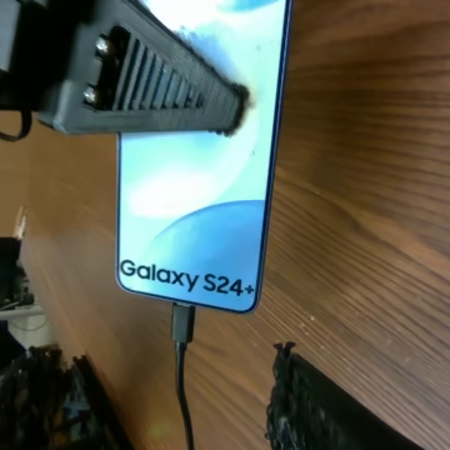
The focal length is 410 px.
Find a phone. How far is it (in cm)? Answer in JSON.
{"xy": [194, 175], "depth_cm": 18.8}
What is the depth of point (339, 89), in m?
0.270
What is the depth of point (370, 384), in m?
0.246
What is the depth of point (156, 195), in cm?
19.6
